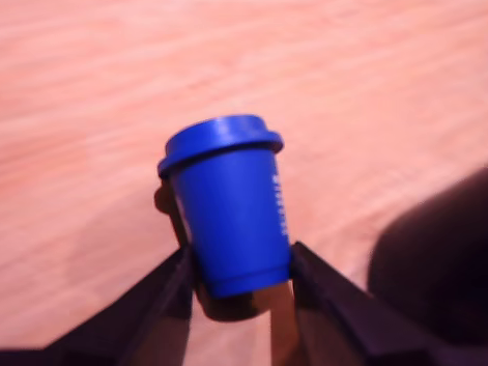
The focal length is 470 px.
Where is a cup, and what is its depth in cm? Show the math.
Position in the image: (220, 163)
Edges: (209, 119), (258, 289)
Size in the image = √((258 - 209)² + (289 - 119)²) = 177 px
Physical size ≈ 4.4 cm
Depth = focal length × physical size / size in the image = 470 × 4.4 / 177 = 11.7 cm
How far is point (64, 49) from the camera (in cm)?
15.9
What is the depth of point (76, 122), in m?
0.149
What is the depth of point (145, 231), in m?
0.140
